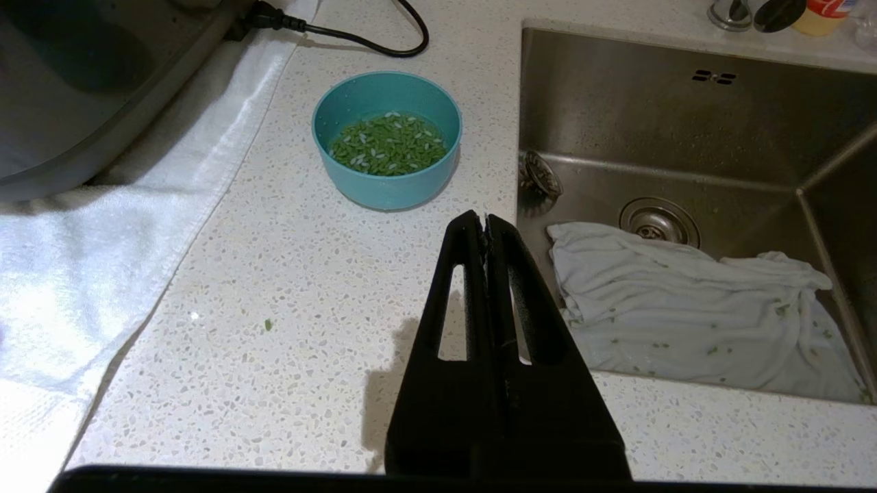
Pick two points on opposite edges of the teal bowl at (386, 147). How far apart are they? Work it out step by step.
Physical span ~ 10.6 cm
Endpoints: (386, 71), (386, 209)
Apparent span = 209 - 71 = 138 px
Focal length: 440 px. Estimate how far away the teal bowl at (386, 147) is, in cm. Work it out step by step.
Depth = focal length * physical span / apparent span = 440 * 10.6 / 138 = 33.8 cm
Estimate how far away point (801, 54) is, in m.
0.457
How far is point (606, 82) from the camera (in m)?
0.506
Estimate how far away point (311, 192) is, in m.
0.350
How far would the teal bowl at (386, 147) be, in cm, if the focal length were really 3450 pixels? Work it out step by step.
Depth = focal length * physical span / apparent span = 3450 * 10.6 / 138 = 265.0 cm
